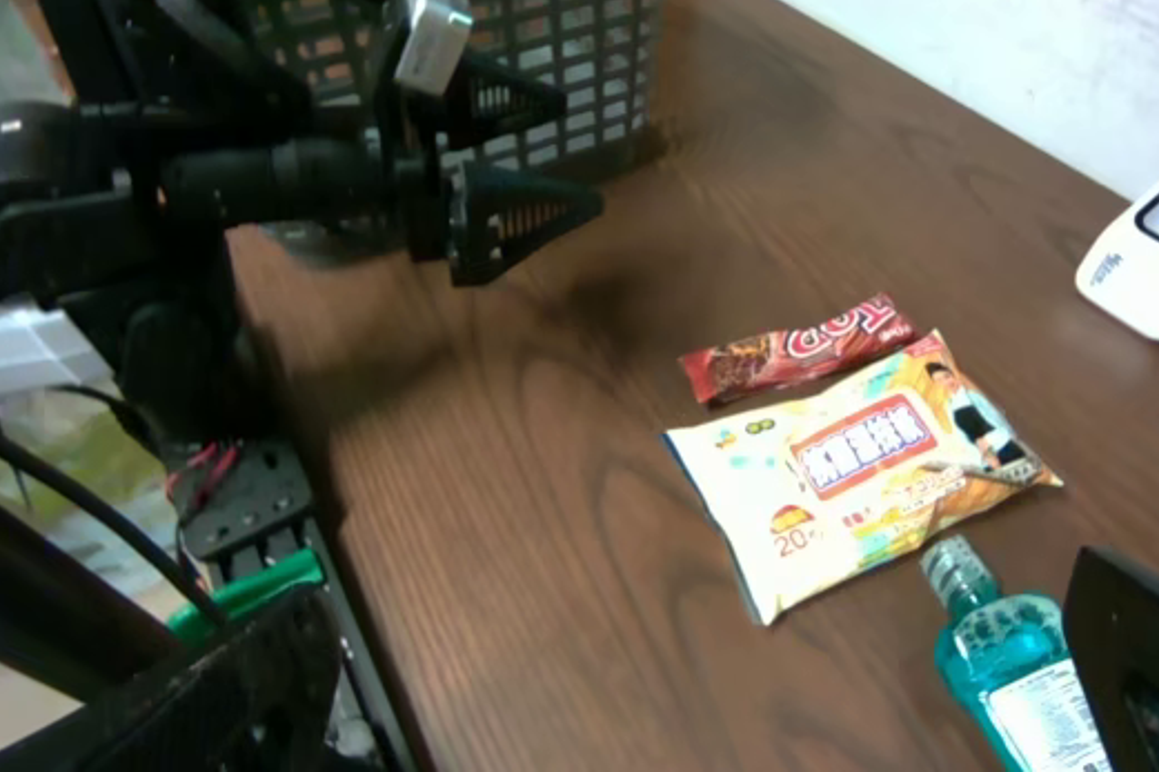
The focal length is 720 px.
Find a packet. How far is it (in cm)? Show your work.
Position in the image: (841, 472)
Edge pixels: (720, 526), (987, 399)
Span in pixels = sqrt((987 - 720)^2 + (526 - 399)^2) = 296 px
True span: about 19.1 cm
Distance from the camera = focal length * true span / span in pixels = 720 * 19.1 / 296 = 46.5 cm
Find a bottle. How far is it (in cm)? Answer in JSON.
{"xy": [1004, 657], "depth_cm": 36.6}
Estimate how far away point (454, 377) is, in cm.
52.3
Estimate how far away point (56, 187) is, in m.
0.30
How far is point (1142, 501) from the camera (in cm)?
46.9
